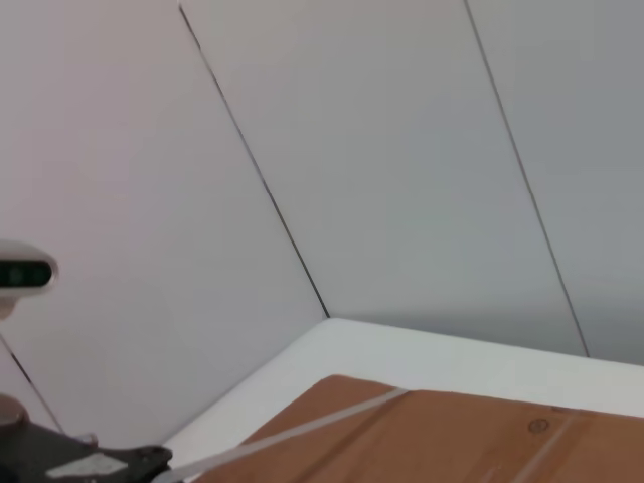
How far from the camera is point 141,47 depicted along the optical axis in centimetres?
87.8

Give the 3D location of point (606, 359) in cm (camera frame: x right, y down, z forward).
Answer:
(30.6, 12.9, 67.9)

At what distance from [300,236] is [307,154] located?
17.2 centimetres

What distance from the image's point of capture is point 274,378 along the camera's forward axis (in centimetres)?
92.7

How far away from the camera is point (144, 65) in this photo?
88.2 centimetres

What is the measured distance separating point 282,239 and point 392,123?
0.357m

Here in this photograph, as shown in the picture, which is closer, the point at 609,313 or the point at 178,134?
the point at 609,313

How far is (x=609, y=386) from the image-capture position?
57.6 cm

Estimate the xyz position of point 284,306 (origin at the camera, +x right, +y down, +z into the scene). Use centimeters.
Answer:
(-7.6, 10.8, 103.5)

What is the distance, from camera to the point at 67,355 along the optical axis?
2.794ft

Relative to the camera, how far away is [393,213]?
0.812m

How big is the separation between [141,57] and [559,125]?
0.590m

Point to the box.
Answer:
[453,443]

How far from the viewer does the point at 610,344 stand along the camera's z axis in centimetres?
66.4

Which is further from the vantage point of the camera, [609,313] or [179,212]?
[179,212]

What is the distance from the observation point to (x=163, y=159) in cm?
90.6

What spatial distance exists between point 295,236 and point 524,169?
1.532 feet
